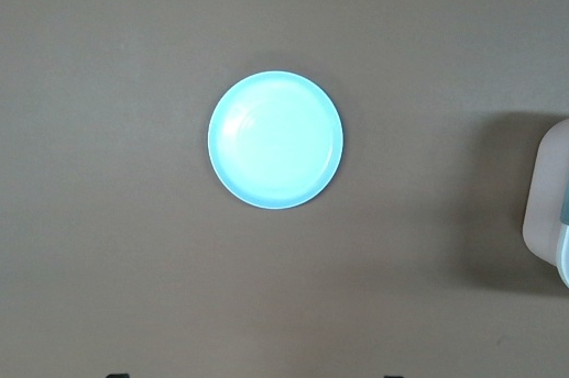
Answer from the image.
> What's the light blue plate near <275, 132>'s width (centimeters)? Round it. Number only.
18
